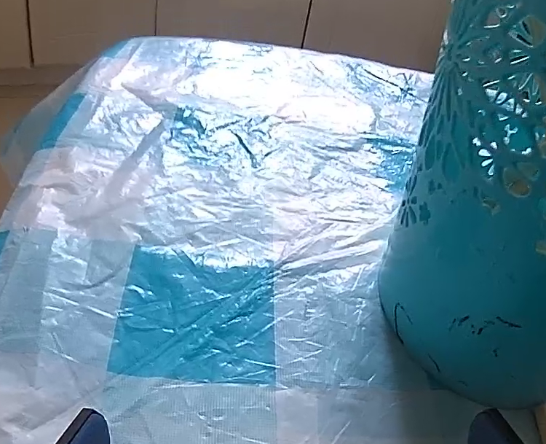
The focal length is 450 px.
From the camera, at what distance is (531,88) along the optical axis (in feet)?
0.280

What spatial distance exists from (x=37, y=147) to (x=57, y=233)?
67 mm

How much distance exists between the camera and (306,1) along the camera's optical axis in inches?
38.68

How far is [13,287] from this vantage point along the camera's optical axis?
0.467 ft

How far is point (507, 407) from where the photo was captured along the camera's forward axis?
0.137m

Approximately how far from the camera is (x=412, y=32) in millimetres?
1014

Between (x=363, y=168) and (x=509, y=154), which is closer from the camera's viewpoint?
(x=509, y=154)

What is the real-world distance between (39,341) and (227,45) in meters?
0.275

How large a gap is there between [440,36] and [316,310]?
106.6cm

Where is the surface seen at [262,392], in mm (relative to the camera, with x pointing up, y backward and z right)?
(-53, -133, -4)

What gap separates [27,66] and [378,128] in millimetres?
1174

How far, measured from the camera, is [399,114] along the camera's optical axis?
296 millimetres

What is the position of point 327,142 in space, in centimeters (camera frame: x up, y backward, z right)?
(4.5, -25.1, 3.0)

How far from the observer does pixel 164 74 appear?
0.922ft

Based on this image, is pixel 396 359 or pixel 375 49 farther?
pixel 375 49

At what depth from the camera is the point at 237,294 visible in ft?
0.527

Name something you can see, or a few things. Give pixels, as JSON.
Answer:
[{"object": "crinkled clear plastic cover", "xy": [217, 281]}]

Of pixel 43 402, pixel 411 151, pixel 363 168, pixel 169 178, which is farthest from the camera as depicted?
pixel 411 151
